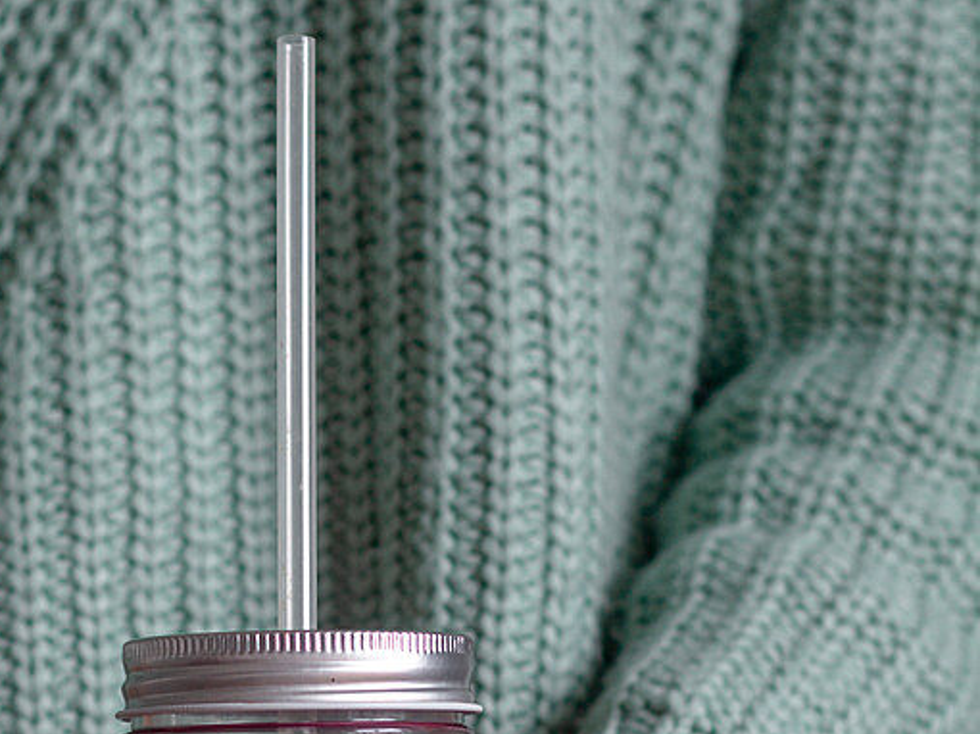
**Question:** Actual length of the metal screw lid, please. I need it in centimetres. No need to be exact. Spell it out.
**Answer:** Seven centimetres

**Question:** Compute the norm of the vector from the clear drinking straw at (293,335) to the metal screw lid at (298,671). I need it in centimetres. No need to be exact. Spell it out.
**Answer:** Nine centimetres

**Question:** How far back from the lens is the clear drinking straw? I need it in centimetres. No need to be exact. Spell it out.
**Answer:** Seventy-two centimetres

